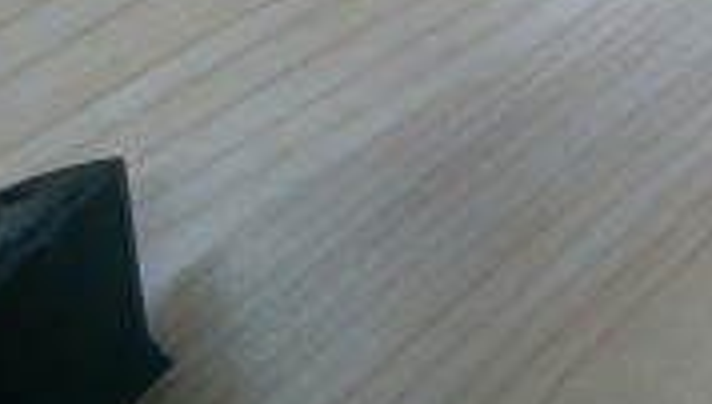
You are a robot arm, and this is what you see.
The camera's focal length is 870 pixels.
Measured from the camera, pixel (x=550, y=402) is 0.092 m away.
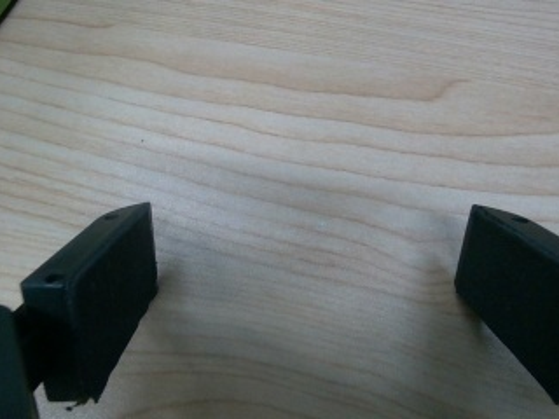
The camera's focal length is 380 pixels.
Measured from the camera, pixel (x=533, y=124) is 0.127 m away.
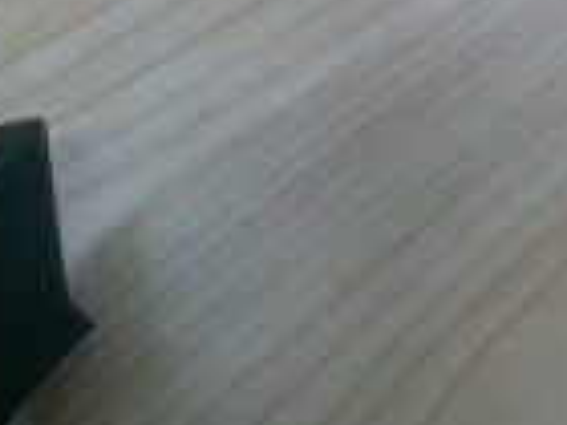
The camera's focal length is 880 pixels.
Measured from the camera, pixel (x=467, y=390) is 0.092 m away.
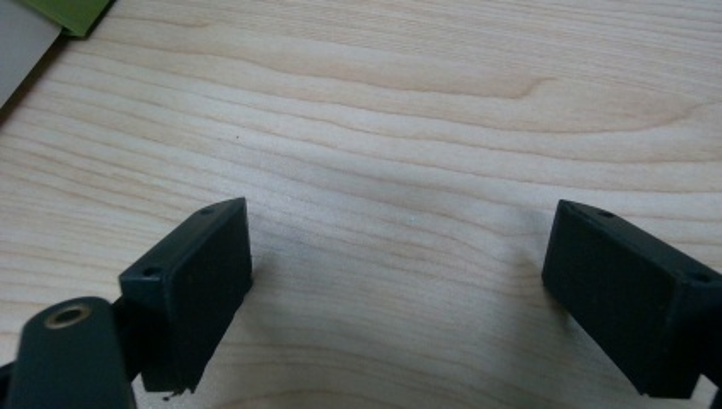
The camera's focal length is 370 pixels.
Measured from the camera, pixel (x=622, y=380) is 0.088 m away.
